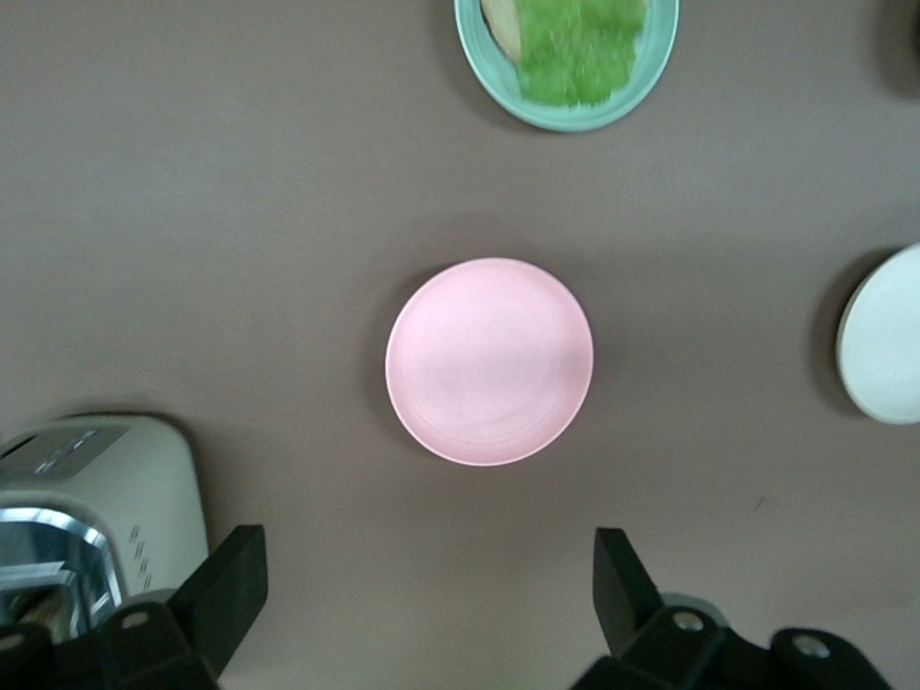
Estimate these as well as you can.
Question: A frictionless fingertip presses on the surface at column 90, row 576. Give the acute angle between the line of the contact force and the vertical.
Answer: Approximately 5°.

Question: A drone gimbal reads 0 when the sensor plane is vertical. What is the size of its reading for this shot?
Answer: Approximately 75°.

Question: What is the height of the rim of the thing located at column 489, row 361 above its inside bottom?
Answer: Approximately 0.7 in.

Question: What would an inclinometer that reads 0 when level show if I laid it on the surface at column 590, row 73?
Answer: Approximately 15°.

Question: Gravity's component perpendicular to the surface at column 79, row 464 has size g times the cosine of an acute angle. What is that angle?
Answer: Approximately 89°.

